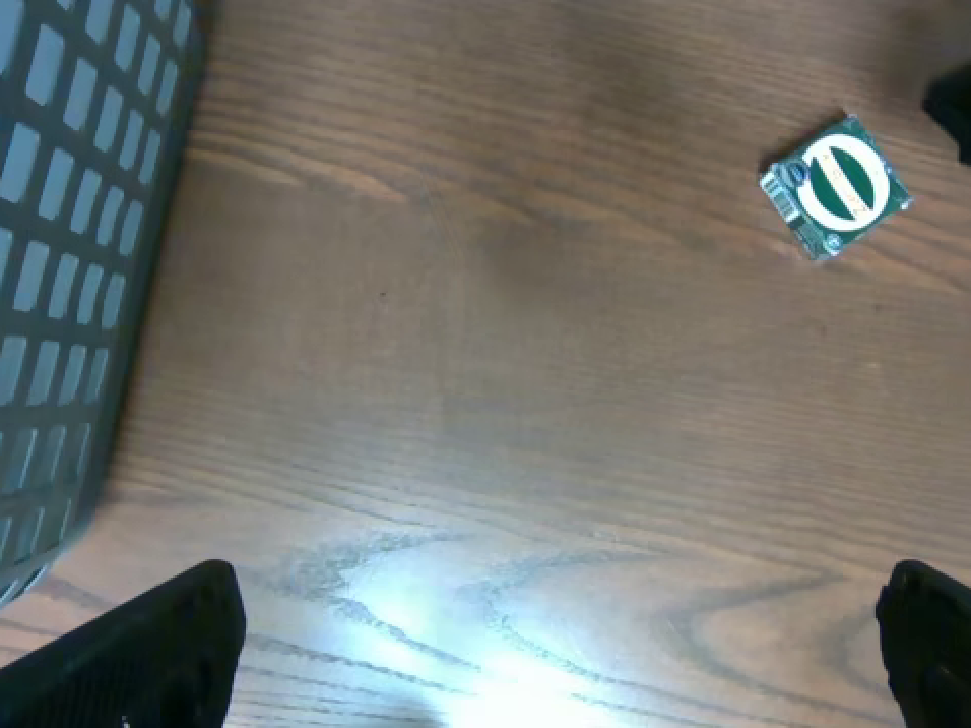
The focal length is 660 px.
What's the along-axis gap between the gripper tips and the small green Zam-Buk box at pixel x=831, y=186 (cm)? Estimated 32.7 centimetres.
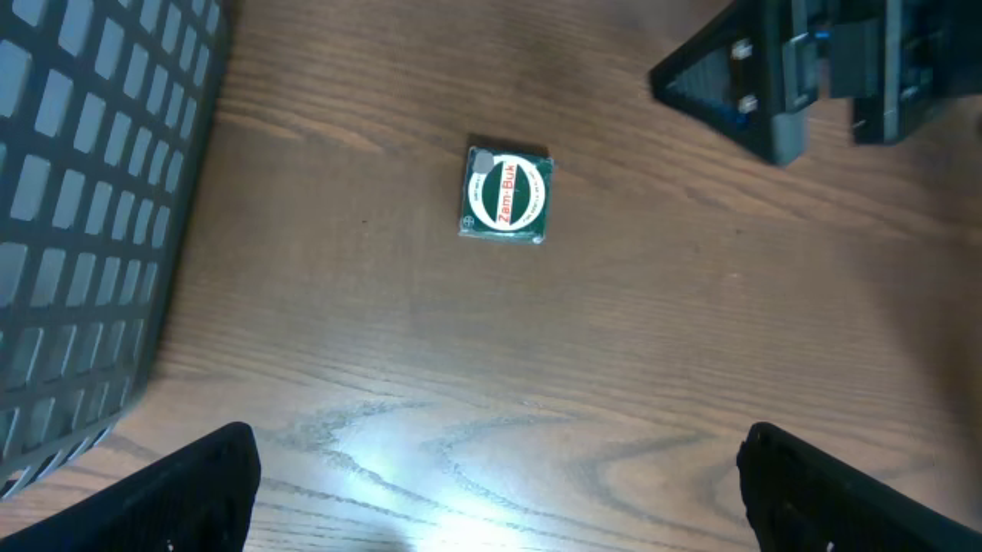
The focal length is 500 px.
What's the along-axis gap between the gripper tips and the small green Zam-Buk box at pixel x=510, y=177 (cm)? Estimated 28.8 centimetres.
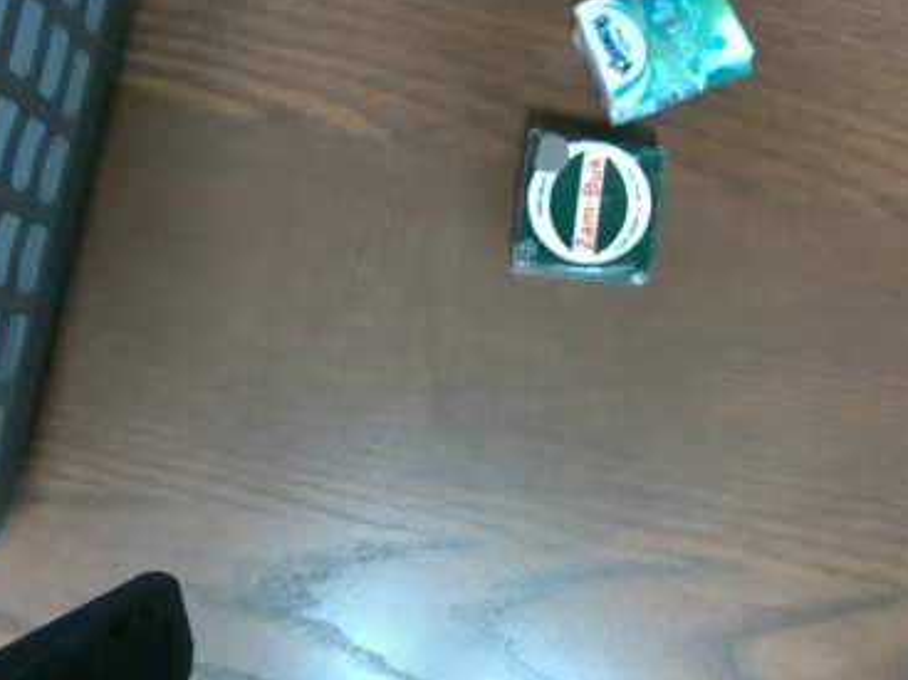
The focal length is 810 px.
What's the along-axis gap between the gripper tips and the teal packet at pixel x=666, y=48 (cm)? Estimated 30.9 centimetres.
